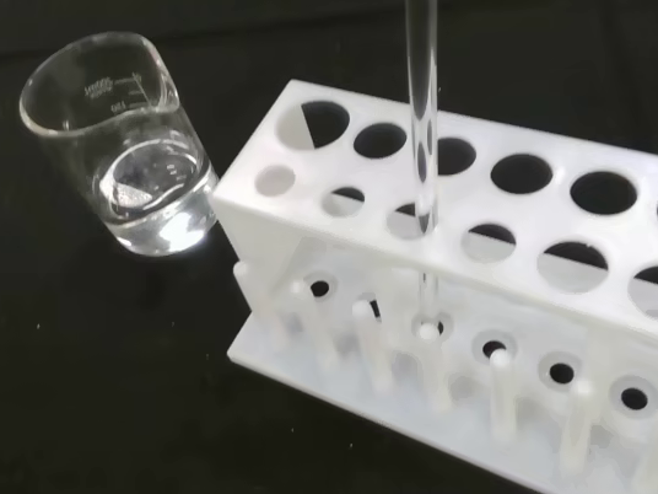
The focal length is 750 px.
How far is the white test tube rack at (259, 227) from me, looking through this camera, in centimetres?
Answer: 30.4 centimetres
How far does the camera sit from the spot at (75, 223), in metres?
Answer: 0.426 metres
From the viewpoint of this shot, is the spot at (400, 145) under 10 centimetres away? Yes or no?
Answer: no
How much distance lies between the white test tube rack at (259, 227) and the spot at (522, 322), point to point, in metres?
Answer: 0.122 metres
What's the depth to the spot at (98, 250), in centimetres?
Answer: 41.1 centimetres
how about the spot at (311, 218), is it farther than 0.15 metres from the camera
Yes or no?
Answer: yes
